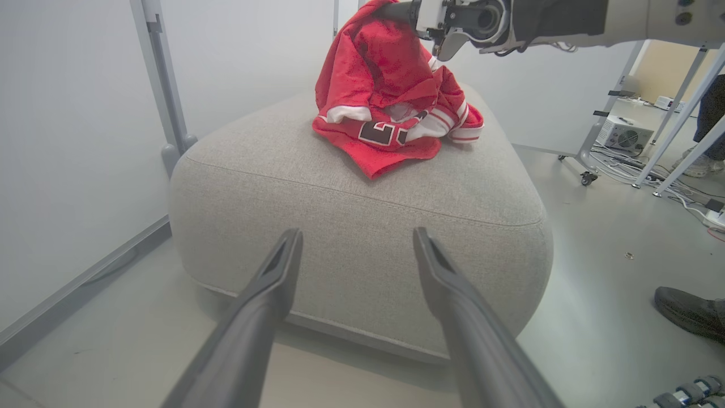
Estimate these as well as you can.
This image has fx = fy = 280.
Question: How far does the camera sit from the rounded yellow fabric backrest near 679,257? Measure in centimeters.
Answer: No rounded yellow fabric backrest in this image

Question: Give a pixel on the red fabric clothing, and its distance along the optical axis in centimeters.
Answer: 384,85, 35.1 cm

Question: Can you see a frame post?
Answer: Yep

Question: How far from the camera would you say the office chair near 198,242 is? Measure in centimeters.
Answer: Not in frame

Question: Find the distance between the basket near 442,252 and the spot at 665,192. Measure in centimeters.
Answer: Not found

Question: Point to the seat, then give the depth in centimeters.
Answer: 363,187, 32.8 cm

